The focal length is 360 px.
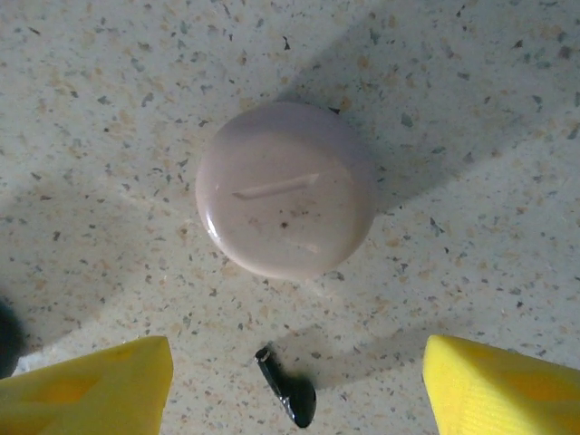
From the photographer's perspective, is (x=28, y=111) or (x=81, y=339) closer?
(x=28, y=111)

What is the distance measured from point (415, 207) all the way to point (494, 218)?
0.024 meters

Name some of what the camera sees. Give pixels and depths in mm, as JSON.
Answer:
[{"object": "black earbud", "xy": [288, 389], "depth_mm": 138}]

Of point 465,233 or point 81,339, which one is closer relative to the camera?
point 465,233

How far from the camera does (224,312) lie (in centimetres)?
13.1

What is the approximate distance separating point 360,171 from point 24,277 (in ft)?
0.431

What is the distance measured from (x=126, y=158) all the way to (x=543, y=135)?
122 mm

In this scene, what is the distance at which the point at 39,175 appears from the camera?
11.6cm

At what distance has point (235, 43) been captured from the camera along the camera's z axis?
0.095 meters

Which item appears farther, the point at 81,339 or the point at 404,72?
the point at 81,339

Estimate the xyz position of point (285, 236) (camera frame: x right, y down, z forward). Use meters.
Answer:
(-0.001, 0.004, 0.093)

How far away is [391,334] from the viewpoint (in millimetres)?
128

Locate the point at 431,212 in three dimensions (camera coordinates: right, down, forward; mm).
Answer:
(43, -3, 108)

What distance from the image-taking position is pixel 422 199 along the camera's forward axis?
0.107 metres

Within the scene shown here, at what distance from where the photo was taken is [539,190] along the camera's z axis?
0.337 ft

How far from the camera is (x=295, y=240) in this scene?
0.094m

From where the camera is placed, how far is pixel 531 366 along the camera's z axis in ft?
0.231

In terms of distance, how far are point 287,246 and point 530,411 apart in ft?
0.197
